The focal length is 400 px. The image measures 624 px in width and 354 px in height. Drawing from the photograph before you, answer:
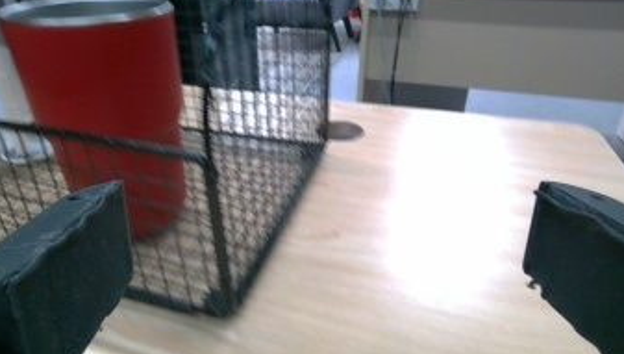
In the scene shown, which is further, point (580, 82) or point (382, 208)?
point (580, 82)

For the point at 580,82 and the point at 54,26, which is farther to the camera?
the point at 580,82

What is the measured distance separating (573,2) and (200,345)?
1.589 metres

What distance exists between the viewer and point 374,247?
26.3 centimetres

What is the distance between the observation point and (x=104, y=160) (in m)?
0.213

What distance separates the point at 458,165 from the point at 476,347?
18.7cm

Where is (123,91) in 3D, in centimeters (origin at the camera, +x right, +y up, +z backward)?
(-9.5, 4.3, -19.6)

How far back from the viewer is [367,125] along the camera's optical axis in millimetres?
432

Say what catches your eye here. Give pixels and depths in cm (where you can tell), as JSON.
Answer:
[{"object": "basket", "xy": [263, 132]}, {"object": "tumbler", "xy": [100, 84], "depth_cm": 18.9}, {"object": "grommet", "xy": [343, 130], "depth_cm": 42.0}]

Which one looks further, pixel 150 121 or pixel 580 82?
pixel 580 82

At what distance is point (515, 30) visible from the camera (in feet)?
4.655

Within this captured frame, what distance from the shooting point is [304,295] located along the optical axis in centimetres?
22.8

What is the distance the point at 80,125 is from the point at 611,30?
64.87 inches

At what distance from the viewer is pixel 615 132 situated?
1955 mm

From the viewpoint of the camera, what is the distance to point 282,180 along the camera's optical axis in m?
0.329

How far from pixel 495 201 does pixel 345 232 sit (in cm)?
12.2

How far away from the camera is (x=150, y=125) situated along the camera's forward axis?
0.703ft

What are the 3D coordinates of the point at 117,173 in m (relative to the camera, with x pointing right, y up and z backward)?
(-0.106, 0.002, -0.215)
